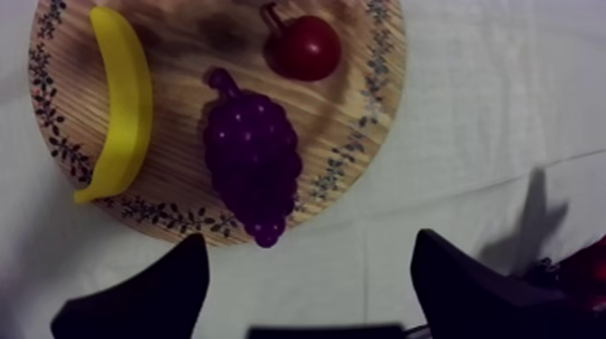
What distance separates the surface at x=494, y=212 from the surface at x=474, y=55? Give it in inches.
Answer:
7.1
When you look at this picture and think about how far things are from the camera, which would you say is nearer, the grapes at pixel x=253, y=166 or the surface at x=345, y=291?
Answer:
grapes at pixel x=253, y=166
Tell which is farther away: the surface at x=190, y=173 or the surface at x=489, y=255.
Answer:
surface at x=489, y=255
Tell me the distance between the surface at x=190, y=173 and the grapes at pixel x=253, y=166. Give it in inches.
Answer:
2.9
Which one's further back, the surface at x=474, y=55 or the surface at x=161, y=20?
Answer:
surface at x=474, y=55
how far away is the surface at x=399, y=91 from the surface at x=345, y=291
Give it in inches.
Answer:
8.0
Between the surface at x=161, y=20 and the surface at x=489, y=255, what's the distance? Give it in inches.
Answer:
16.9
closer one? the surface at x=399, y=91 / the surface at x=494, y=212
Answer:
surface at x=399, y=91
